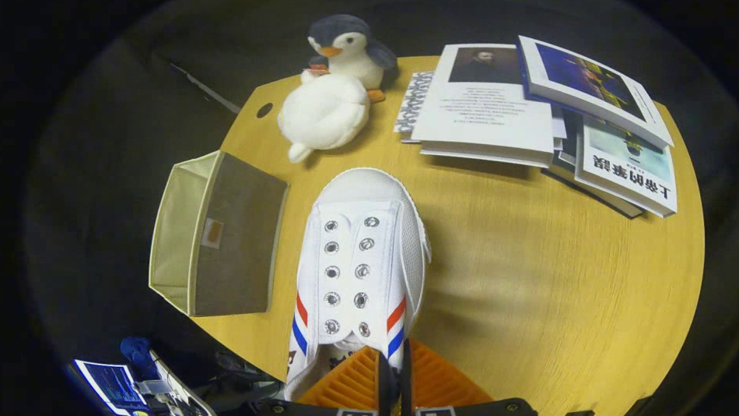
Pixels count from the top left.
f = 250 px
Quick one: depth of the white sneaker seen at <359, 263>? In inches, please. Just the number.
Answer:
5.3
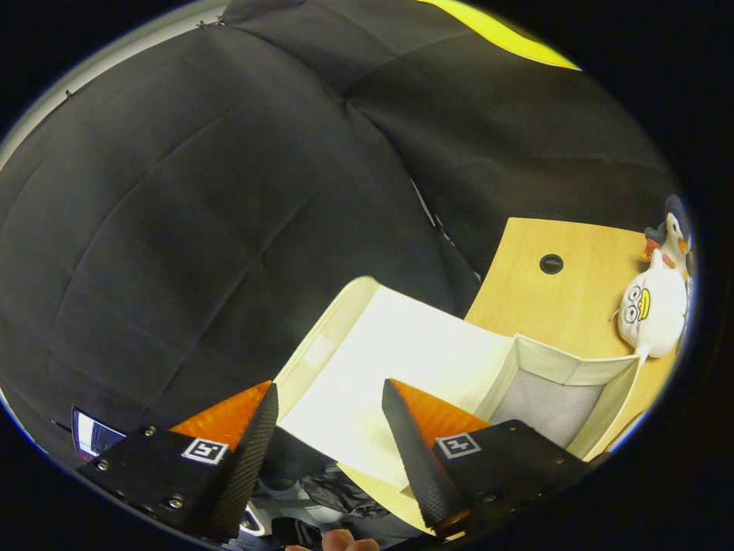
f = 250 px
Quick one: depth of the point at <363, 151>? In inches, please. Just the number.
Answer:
26.8
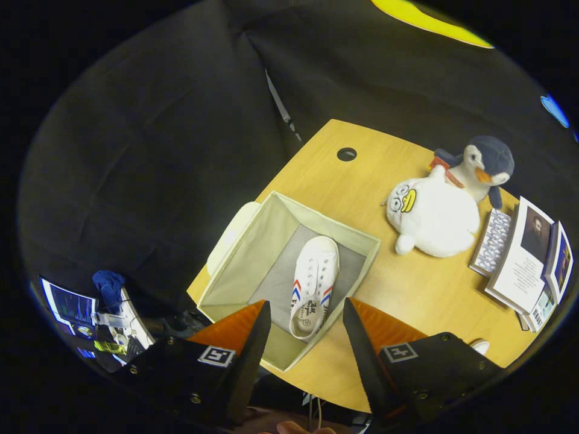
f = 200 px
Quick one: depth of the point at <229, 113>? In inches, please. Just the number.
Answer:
27.0
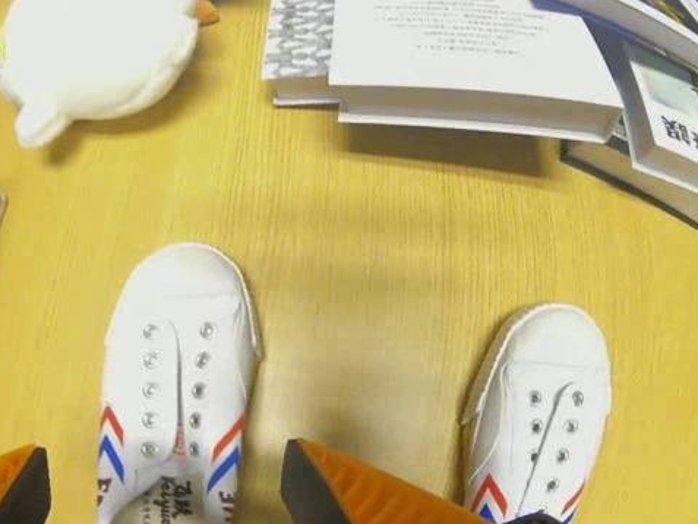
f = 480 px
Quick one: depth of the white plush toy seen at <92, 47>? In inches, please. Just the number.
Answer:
10.0
